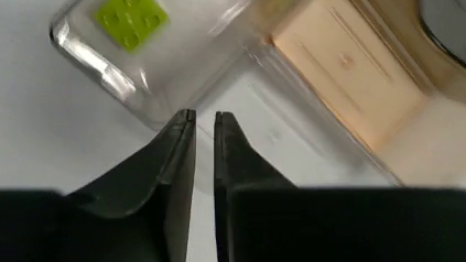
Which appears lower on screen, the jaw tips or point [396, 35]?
the jaw tips
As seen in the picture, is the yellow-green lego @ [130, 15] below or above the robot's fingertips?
above
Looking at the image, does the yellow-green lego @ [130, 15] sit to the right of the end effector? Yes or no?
no
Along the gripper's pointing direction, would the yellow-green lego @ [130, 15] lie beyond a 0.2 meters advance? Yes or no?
no
